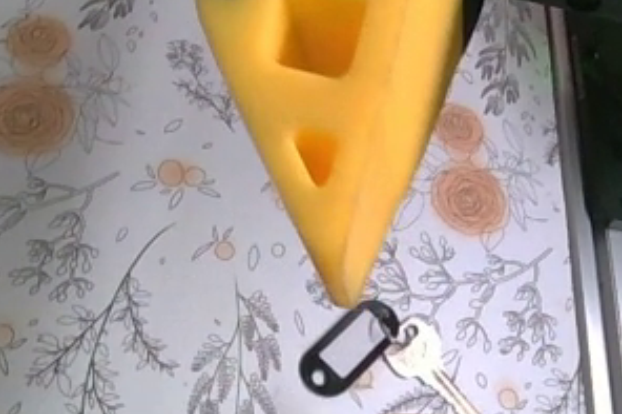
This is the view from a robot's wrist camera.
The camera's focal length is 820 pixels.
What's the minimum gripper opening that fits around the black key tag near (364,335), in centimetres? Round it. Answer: My estimate is 2 cm.
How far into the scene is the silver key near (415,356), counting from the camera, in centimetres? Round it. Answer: The camera is 35 cm from the silver key near (415,356).
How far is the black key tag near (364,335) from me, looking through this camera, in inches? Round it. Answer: I'd say 13 in.
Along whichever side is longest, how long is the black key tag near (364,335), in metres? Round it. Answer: Somewhere around 0.05 m.
